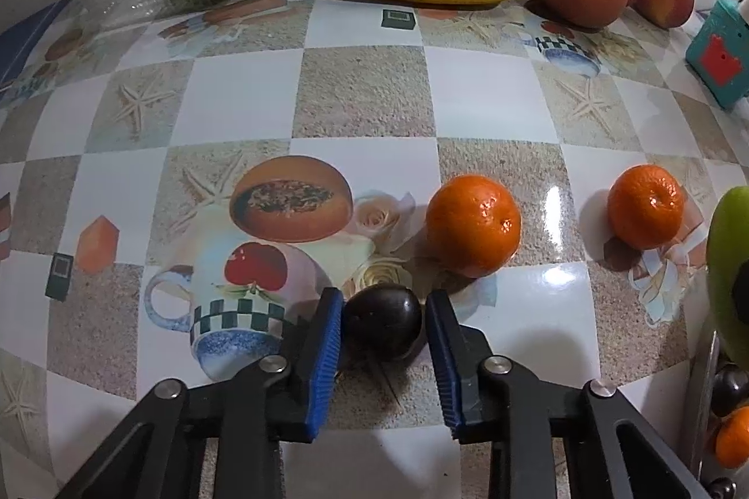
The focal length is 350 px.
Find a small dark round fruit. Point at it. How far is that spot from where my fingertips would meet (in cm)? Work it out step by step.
Where the fingertips would meet: at (379, 296), depth: about 13.1 cm
Small dark round fruit: at (381, 317), depth: about 11.2 cm
Forward = object depth - fingertip depth = 11.2 - 13.1 = -1.9 cm
Right of the fingertips: about 0.1 cm
Down from the fingertips: about 0.2 cm
Distance = sqrt(forward^2 + right^2 + down^2) = sqrt((-1.9)^2 + 0.1^2 + 0.2^2) = 1.9 cm
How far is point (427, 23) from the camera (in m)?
0.198
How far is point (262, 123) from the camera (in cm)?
16.2
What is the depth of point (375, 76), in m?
0.176
